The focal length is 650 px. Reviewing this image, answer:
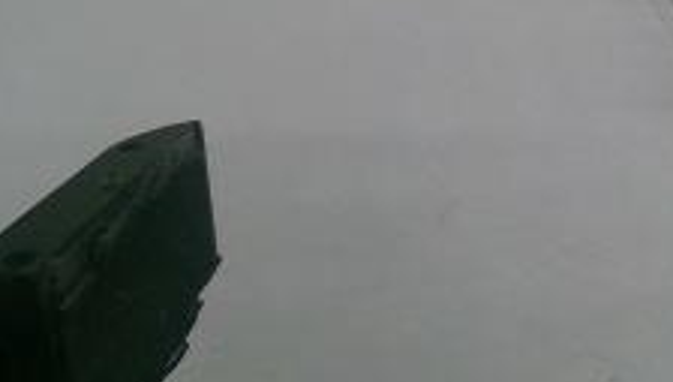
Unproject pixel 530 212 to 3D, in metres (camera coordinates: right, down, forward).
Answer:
(0.052, 0.006, 0.169)

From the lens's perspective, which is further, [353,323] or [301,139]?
[301,139]

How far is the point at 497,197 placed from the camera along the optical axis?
171mm

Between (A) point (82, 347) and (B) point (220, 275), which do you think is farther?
(B) point (220, 275)

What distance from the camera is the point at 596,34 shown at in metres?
0.213

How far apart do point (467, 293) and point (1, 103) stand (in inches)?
5.06

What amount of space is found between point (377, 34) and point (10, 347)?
15.9cm

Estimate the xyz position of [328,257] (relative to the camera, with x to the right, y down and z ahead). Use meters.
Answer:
(-0.001, 0.015, 0.159)

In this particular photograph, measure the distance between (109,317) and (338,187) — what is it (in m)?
0.101

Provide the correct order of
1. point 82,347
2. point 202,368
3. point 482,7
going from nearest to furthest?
point 82,347, point 202,368, point 482,7

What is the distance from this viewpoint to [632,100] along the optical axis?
19.5 centimetres

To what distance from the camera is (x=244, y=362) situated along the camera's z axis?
0.143 meters

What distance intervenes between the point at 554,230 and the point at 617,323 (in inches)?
1.11

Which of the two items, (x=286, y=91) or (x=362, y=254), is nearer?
(x=362, y=254)

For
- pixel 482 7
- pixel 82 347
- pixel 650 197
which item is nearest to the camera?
pixel 82 347

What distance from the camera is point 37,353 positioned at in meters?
0.066

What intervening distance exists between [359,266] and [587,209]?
6.5 centimetres

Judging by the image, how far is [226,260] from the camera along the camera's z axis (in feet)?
0.516

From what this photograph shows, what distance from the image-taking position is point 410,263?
15.8 centimetres

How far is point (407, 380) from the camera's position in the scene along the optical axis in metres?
0.142

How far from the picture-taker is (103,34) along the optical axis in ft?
0.649

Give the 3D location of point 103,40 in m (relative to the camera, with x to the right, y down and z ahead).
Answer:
(-0.066, -0.044, 0.197)

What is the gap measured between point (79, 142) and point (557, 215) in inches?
4.88
